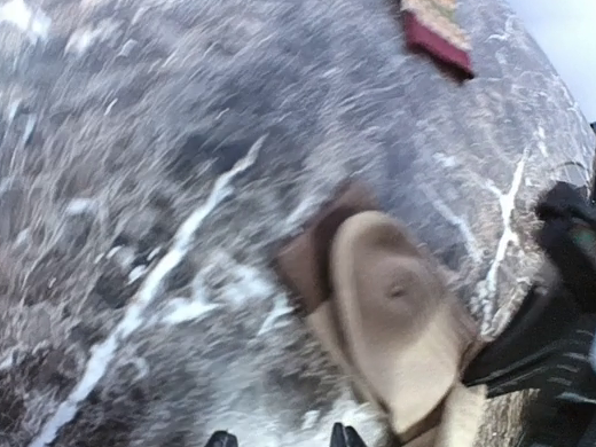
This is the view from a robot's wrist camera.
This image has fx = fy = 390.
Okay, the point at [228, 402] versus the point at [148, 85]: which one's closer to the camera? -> Closer: the point at [228, 402]
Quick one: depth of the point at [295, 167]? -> The camera is 18.2 cm from the point at [295, 167].
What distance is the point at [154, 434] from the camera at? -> 11.6 cm.
